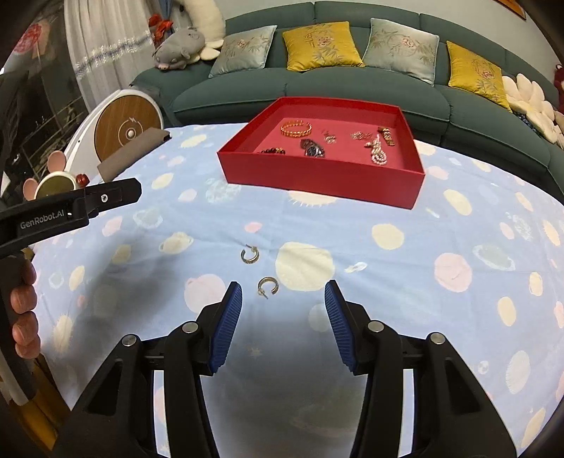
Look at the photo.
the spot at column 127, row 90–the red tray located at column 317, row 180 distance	1224 millimeters
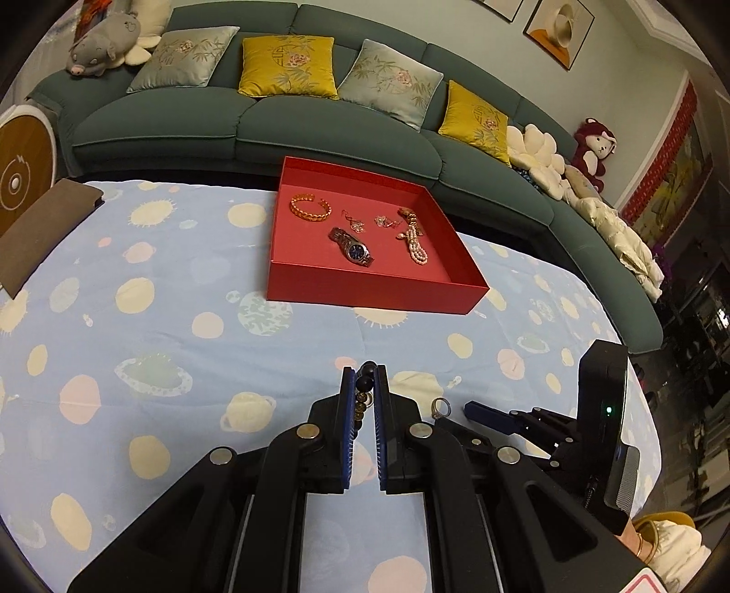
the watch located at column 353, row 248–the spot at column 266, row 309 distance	131 millimeters
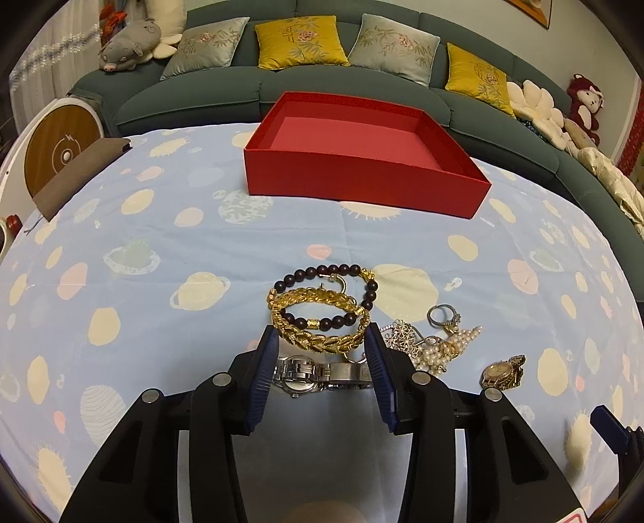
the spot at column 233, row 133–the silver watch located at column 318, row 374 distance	353 millimeters
